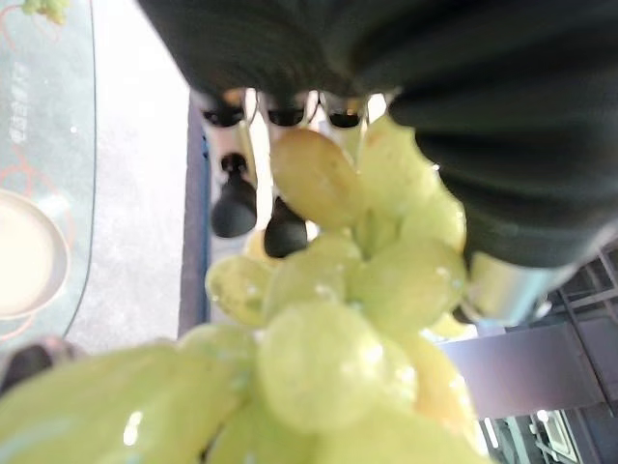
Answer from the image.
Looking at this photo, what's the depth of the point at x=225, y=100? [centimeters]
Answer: 9.7 centimetres
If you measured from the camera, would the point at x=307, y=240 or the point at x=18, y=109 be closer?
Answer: The point at x=307, y=240
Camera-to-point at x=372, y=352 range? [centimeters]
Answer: 6.8 centimetres
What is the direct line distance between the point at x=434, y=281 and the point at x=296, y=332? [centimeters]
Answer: 3.7 centimetres
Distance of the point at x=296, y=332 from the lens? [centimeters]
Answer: 6.9 centimetres
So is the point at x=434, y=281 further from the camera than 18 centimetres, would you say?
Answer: Nope
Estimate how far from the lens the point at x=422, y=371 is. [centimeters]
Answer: 8.4 centimetres
